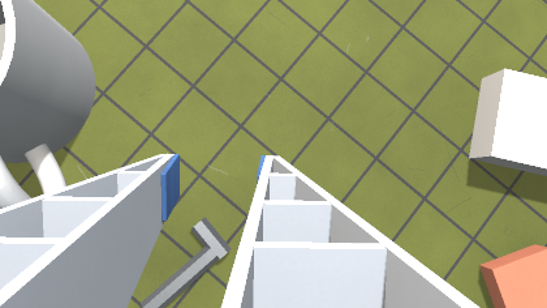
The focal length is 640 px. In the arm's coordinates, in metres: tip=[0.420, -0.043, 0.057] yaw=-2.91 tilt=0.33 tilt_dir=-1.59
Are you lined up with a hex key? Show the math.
Hex key: at (189, 269)
Where the gripper would land: (229, 179)
Offset right in the image ≈ -0.017 m
Offset up in the image ≈ -0.041 m
Image right, in the arm's axes = (cos(yaw), sin(yaw)) = (cos(-2.91), sin(-2.91)) = (-0.973, -0.230)
Image up, in the arm's axes = (-sin(yaw), cos(yaw)) = (0.230, -0.973)
Move = offset right · image right + offset up · image up = -0.017 · (-0.973, -0.230) + (-0.041) · (0.230, -0.973) = (0.007, 0.044) m
Target = tip + move = (0.420, -0.043) + (0.007, 0.044) = (0.427, 0.001) m
Length of the move = √(0.007² + 0.044²) = 0.045 m
Lined up (within 0.02 m)? 0.045 ≥ 0.02, so no
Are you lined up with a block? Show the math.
Block: at (526, 287)
Where the gripper would land: (229, 179)
Offset right in the image ≈ 0.140 m
Offset up in the image ≈ -0.048 m
Image right, in the arm's axes = (cos(yaw), sin(yaw)) = (cos(-2.91), sin(-2.91)) = (-0.973, -0.230)
Image up, in the arm's axes = (-sin(yaw), cos(yaw)) = (0.230, -0.973)
Move = offset right · image right + offset up · image up = 0.140 · (-0.973, -0.230) + (-0.048) · (0.230, -0.973) = (-0.147, 0.015) m
Target = tip + move = (0.420, -0.043) + (-0.147, 0.015) = (0.273, -0.028) m
Length of the move = √((-0.147)² + 0.015²) = 0.148 m
Lined up (within 0.02 m)? 0.148 ≥ 0.02, so no
